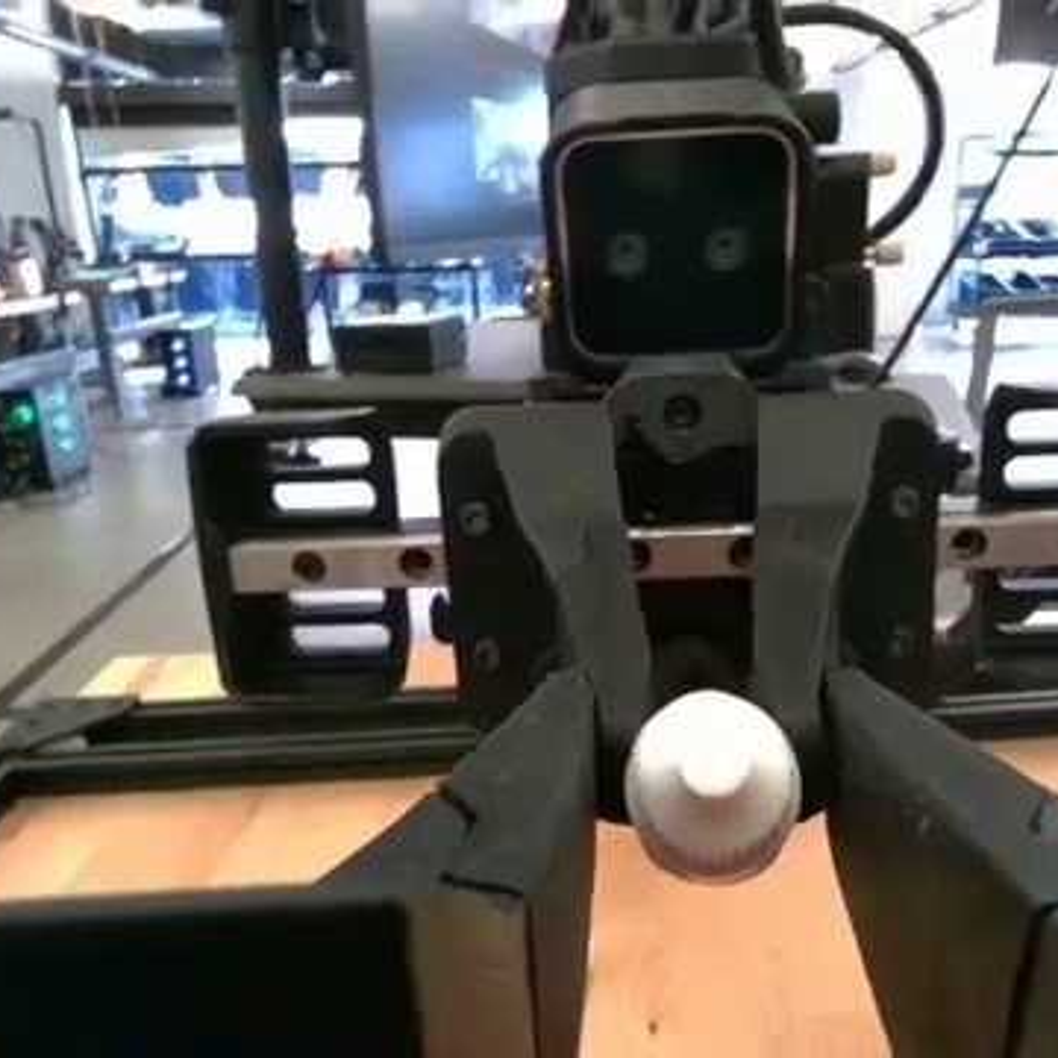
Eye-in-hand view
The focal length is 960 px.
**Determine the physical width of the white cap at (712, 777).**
approximately 1.7 centimeters

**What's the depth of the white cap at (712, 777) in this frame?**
approximately 9.4 centimeters

